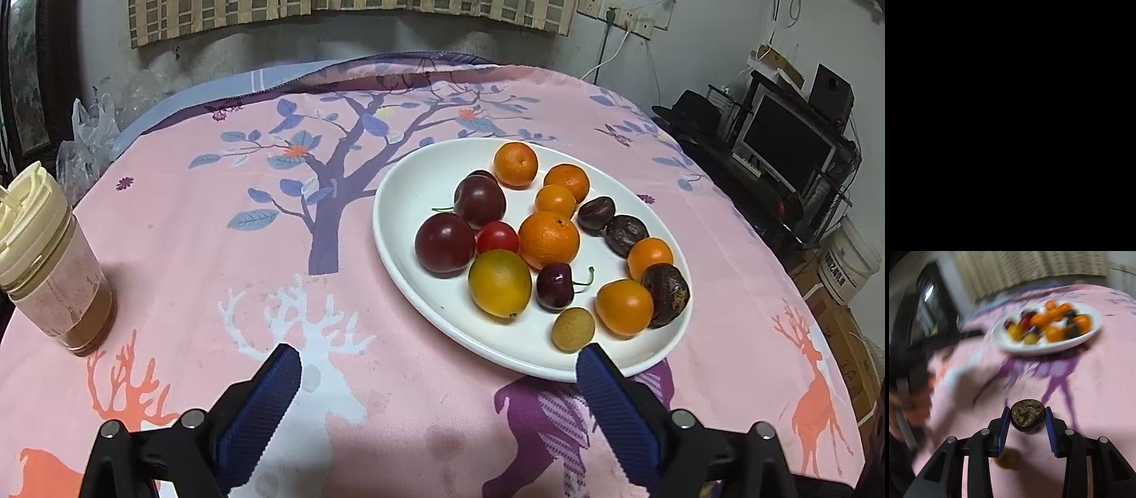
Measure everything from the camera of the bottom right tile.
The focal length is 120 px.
(1) depth from camera for the small tan fruit at (1006, 458)
Solution: ~10.0 cm
(2) Find the depth of the plate at (1093, 313).
Solution: ~21.0 cm
(3) Give your best guess for how wide the dark wrinkled passion fruit at (1027, 417) is.
Solution: ~3.7 cm
(4) Depth to the dark wrinkled passion fruit at (1027, 417), please.
Solution: ~11.0 cm
